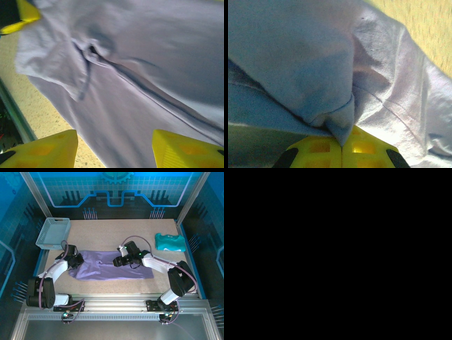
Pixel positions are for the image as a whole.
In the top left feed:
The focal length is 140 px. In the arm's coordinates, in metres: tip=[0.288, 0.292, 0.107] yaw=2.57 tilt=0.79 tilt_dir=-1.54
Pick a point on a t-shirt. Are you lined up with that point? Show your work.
T-shirt: at (140, 70)
Spot straight below the gripper: (151, 122)
Error right in the picture ≈ -0.011 m
Error up in the picture ≈ 0.069 m
Picture right, in the arm's axes = (cos(yaw), sin(yaw)) = (cos(2.57), sin(2.57)) = (-0.841, 0.541)
Picture up, in the arm's axes = (-sin(yaw), cos(yaw)) = (-0.541, -0.841)
Move = error right * picture right + error up * picture up = -0.011 * (-0.841, 0.541) + 0.069 * (-0.541, -0.841) = (-0.028, -0.064) m
New position = tip + move = (0.288, 0.292) + (-0.028, -0.064) = (0.260, 0.228) m
Distance to move = sqrt((-0.028)^2 + (-0.064)^2) = 0.070 m
Lined up (within 0.02 m)? 0.070 >= 0.02, so no
